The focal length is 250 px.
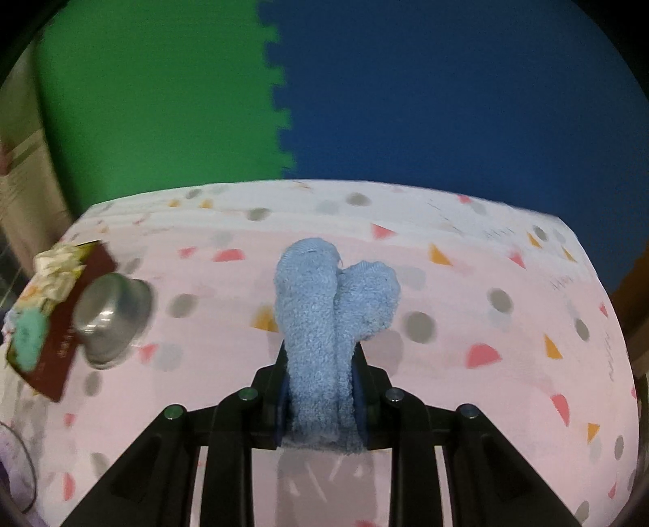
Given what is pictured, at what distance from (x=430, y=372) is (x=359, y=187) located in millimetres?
279

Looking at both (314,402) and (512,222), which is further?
(512,222)

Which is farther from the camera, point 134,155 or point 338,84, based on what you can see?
point 134,155

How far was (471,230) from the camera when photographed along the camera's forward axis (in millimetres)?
284

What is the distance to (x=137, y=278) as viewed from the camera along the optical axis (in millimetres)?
265

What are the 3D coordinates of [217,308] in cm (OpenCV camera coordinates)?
(-10.0, 2.8, 22.8)

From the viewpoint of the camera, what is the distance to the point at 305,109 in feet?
1.01

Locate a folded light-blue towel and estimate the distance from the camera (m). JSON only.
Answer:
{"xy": [324, 300], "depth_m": 0.099}

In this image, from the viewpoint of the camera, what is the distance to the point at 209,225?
12.67 inches

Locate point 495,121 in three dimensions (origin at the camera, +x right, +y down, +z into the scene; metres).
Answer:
(0.259, -0.234, 0.242)

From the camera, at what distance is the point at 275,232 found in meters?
0.30

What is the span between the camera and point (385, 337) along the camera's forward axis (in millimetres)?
199

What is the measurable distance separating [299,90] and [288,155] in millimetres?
114

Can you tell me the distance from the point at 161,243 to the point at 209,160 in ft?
0.61

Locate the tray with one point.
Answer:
(61, 336)

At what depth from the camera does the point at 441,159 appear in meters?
0.32

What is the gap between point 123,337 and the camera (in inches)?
7.55

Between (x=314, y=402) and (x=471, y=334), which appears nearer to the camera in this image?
(x=314, y=402)

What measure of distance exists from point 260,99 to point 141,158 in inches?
11.98
